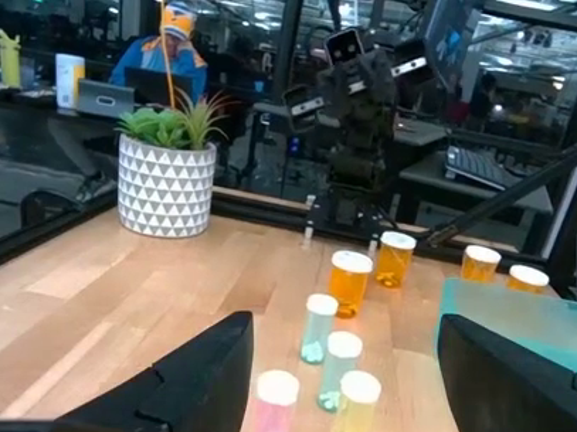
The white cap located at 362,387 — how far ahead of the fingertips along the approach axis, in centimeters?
16.5
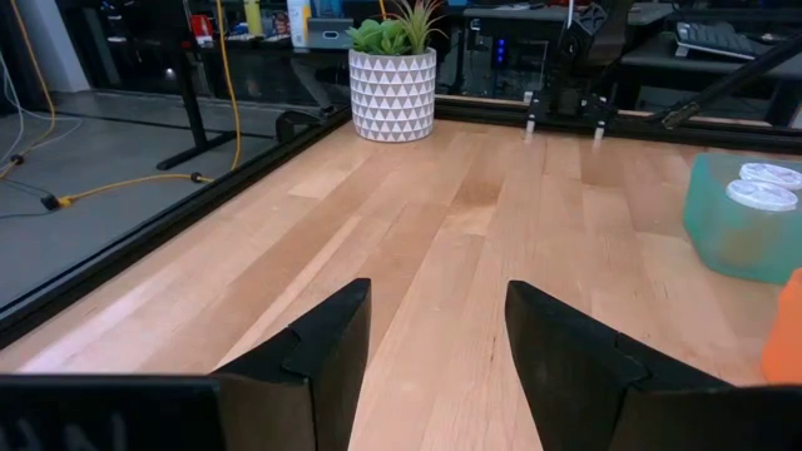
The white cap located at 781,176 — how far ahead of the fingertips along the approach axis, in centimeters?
25.8
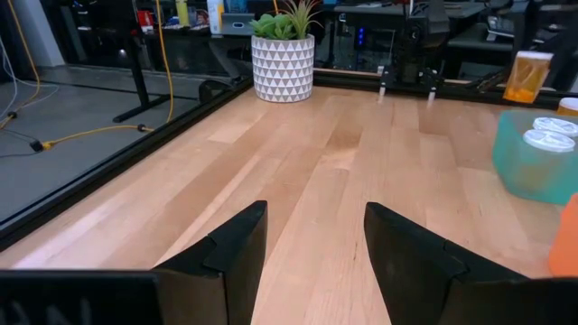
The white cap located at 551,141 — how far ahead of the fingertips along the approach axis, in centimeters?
21.4
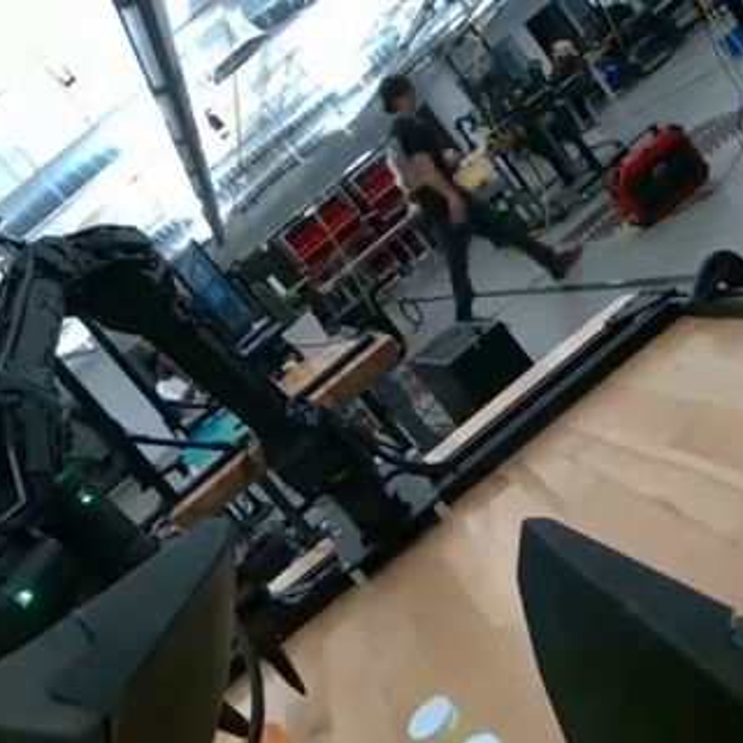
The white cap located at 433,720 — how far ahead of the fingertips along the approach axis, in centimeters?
20.7
